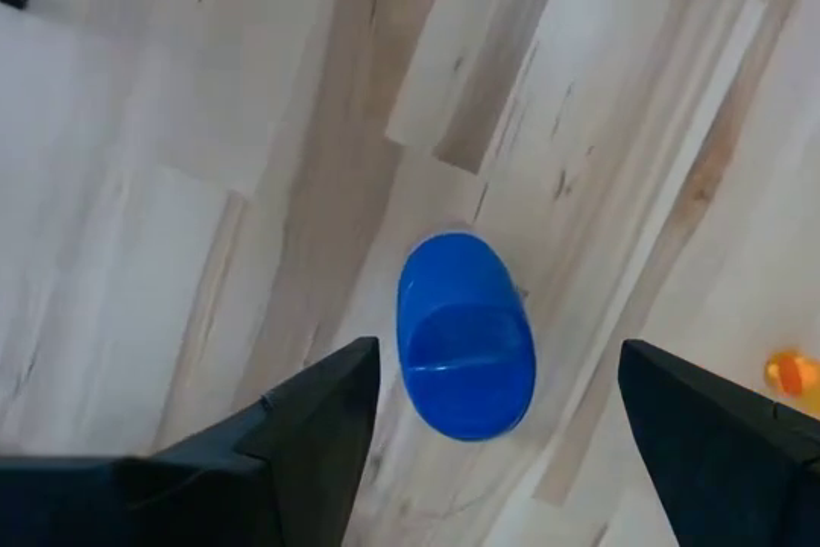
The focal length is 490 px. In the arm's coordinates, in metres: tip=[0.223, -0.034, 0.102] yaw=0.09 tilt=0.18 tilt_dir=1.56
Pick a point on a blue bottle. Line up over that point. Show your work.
Blue bottle: at (466, 354)
Spot straight below the gripper: (499, 327)
Gap right in the image: about -0.010 m
Gap up in the image: about -0.007 m
Image right, in the arm's axes = (cos(yaw), sin(yaw)) = (cos(0.09), sin(0.09)) = (0.996, 0.090)
Image up, in the arm's axes = (-sin(yaw), cos(yaw)) = (-0.090, 0.996)
Move = gap right * image right + gap up * image up = -0.010 * (0.996, 0.090) + (-0.007) * (-0.090, 0.996) = (-0.009, -0.008) m
Goal = tip + move = (0.223, -0.034) + (-0.009, -0.008) = (0.214, -0.042) m
Distance to move = sqrt((-0.009)^2 + (-0.008)^2) = 0.012 m
Lined up to begin with (within 0.02 m)? 0.012 < 0.02, so yes
